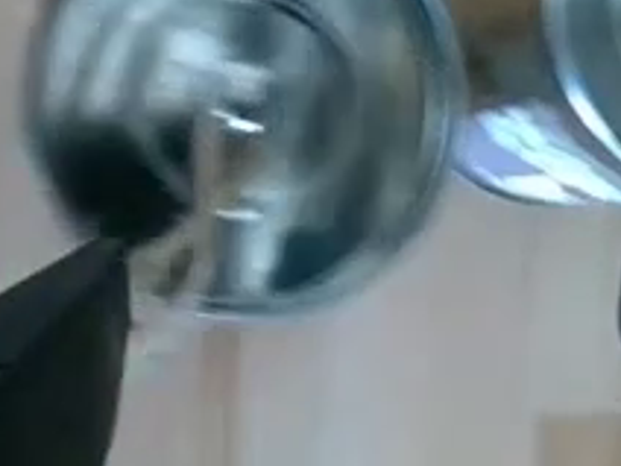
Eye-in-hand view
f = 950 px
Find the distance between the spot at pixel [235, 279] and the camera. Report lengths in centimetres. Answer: 16.3
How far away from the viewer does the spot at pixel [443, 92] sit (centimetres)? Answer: 17.0
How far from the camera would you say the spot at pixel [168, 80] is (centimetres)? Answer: 16.2
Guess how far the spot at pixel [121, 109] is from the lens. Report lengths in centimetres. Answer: 16.0
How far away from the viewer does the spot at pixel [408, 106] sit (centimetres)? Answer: 17.0
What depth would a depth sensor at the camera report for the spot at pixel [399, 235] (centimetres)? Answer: 17.0
